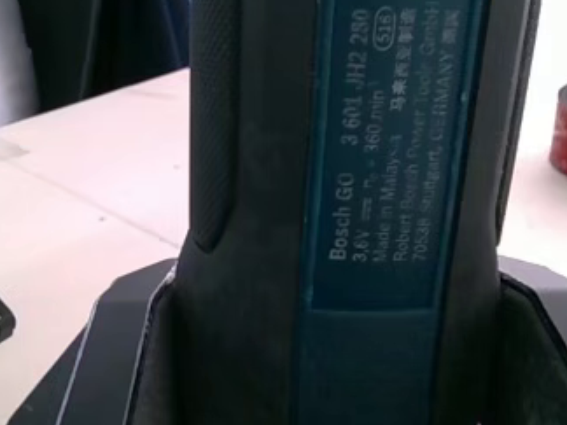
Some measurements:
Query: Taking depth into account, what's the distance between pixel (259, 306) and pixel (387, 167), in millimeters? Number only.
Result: 19
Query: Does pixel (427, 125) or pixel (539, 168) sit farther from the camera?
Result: pixel (539, 168)
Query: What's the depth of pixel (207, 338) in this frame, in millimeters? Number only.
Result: 74
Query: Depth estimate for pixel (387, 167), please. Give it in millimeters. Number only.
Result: 65
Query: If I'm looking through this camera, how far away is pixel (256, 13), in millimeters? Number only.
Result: 63
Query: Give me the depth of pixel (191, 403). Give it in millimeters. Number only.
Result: 79
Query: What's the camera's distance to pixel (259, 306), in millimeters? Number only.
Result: 70
